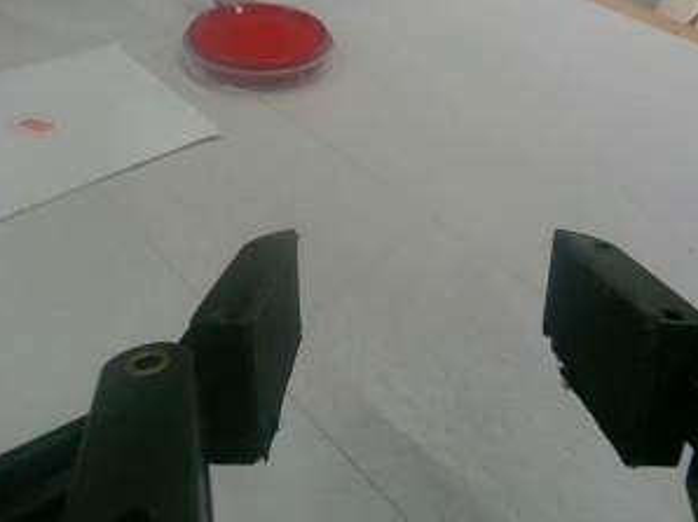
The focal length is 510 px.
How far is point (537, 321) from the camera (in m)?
0.176
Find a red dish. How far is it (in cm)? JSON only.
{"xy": [256, 43], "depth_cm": 27.0}
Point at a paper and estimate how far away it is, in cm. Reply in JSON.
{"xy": [1, 141], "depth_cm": 21.3}
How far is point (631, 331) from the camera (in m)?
0.073
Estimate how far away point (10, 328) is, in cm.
15.4
